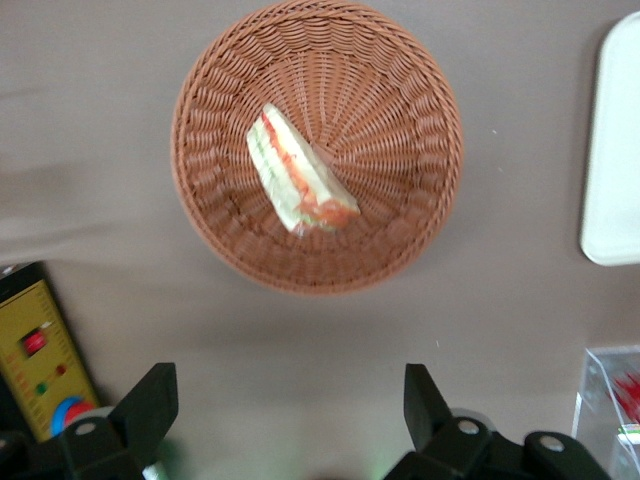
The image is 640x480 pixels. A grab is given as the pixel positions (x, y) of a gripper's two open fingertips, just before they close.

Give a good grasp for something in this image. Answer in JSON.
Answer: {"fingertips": [[261, 211], [326, 153]]}

